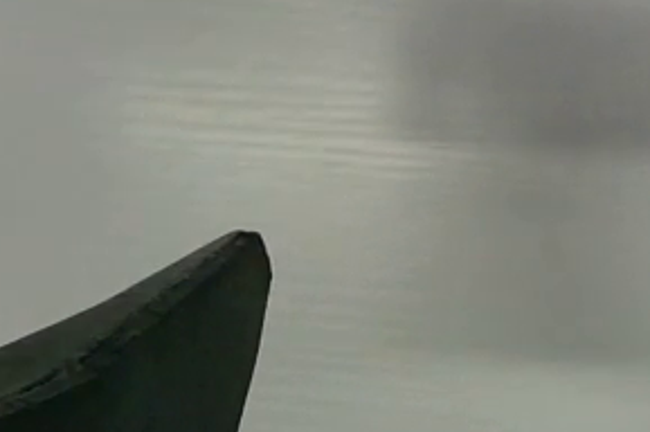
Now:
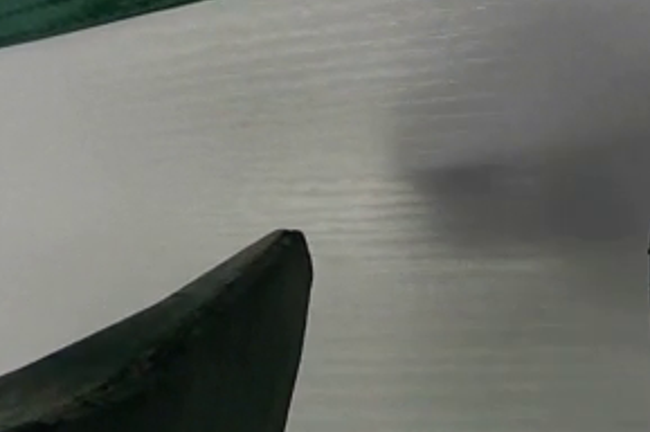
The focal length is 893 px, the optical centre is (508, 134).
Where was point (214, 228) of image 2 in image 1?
[368, 248]
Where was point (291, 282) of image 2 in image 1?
on the gripper
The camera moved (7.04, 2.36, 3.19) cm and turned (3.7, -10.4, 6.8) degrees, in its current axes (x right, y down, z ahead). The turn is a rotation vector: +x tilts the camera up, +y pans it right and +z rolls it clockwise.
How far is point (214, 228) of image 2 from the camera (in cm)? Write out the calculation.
Same point in image 1: (368, 248)
Lens distortion: small
With the camera's turn undone = (368, 248) rotated by (-3.7, 10.4, -6.8) degrees = (548, 312)
Parallax in x = 548 - 214 = 334 px
Pixels from centre = 548 - 508 = 40 px
Depth = (focal length × move right - pixels from centre × move ahead) / parallax = (893 × 7.04 - 40 × 3.19) / 334 = (6286.72 - 127.6) / 334 = 6159.12 / 334 = 18.4 cm
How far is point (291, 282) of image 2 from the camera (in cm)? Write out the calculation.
Same point in image 1: it moves with the camera, so can't triangulate
Depth ≈ 13.5 cm
